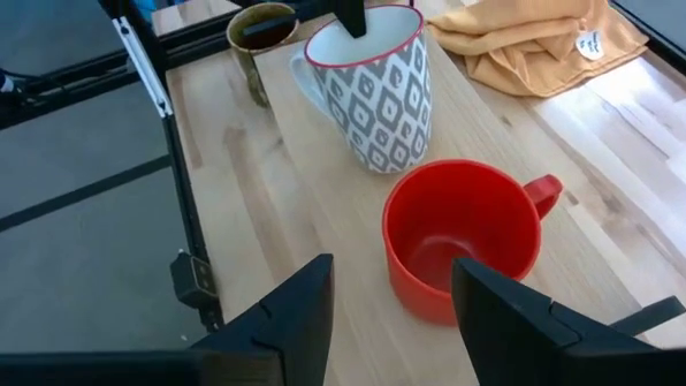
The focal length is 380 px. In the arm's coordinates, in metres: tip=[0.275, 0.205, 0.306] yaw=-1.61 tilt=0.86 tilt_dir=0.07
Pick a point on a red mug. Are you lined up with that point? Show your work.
Red mug: at (462, 235)
Spot straight below the gripper: (413, 352)
Gap right in the picture ~ 0.041 m
Gap up in the picture ~ 0.078 m
Picture right, in the arm's axes = (cos(yaw), sin(yaw)) = (cos(-1.61), sin(-1.61)) = (-0.039, -0.999)
Picture up, in the arm's axes = (-sin(yaw), cos(yaw)) = (0.999, -0.039)
Move = gap right * picture right + gap up * picture up = 0.041 * (-0.039, -0.999) + 0.078 * (0.999, -0.039) = (0.076, -0.044) m
Target = tip + move = (0.275, 0.205) + (0.076, -0.044) = (0.351, 0.161) m
Length of the move = sqrt(0.076**2 + (-0.044)**2) = 0.088 m
Lined up (within 0.02 m)? 0.088 >= 0.02, so no
